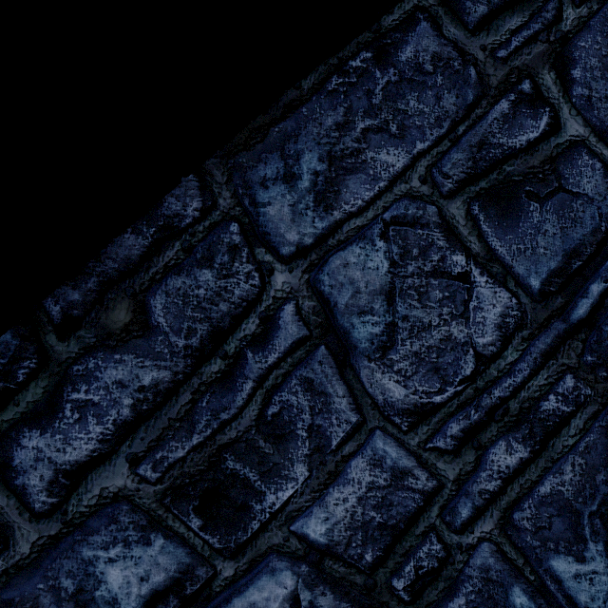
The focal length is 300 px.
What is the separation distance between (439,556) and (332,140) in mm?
1777

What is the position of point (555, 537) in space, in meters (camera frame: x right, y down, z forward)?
(1.05, 0.97, 1.27)

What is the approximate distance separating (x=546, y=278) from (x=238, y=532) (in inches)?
65.4

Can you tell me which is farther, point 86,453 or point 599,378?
point 599,378

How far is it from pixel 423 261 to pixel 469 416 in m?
0.68

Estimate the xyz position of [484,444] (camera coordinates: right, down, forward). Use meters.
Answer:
(0.76, 0.59, 1.27)

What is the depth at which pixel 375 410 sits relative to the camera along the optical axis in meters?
1.25

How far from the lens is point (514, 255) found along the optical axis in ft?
4.35

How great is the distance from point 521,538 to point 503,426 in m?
0.46

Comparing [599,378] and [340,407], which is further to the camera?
[599,378]

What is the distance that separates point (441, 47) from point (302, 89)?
0.66 m

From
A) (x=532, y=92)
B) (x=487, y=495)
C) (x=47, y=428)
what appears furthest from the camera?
(x=532, y=92)

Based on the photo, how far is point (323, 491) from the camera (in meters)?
1.22

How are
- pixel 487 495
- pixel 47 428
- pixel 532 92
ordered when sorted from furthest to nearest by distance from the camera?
pixel 532 92, pixel 487 495, pixel 47 428

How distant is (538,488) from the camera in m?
1.27

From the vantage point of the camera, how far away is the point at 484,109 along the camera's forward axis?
136 cm

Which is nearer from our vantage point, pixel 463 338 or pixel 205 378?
pixel 205 378

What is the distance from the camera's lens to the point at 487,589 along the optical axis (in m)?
1.24

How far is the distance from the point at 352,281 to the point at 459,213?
0.56 metres

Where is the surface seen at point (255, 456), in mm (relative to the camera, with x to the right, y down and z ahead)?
(-194, 605, 1206)

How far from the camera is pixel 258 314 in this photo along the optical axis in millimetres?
1240

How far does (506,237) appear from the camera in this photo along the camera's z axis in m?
1.33

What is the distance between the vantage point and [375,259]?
50.6 inches
